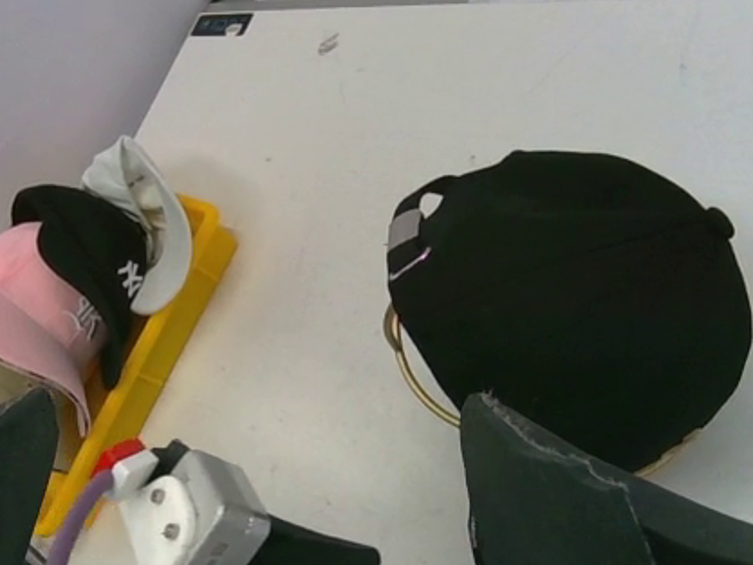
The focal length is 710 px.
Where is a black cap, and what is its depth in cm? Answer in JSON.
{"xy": [569, 286], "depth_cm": 30.1}
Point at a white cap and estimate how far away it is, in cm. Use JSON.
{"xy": [125, 177], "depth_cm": 76.0}
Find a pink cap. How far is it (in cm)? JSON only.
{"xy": [37, 325], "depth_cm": 67.6}
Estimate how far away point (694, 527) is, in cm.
7.8
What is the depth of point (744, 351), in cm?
33.2
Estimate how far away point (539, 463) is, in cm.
10.5
